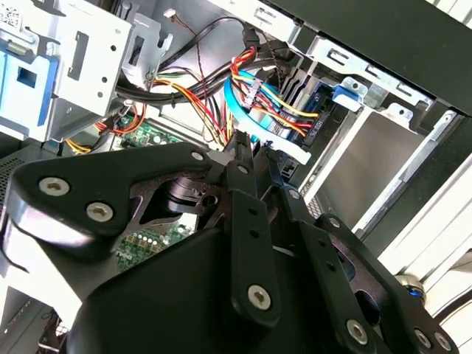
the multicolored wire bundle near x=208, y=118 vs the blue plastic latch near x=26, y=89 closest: The blue plastic latch
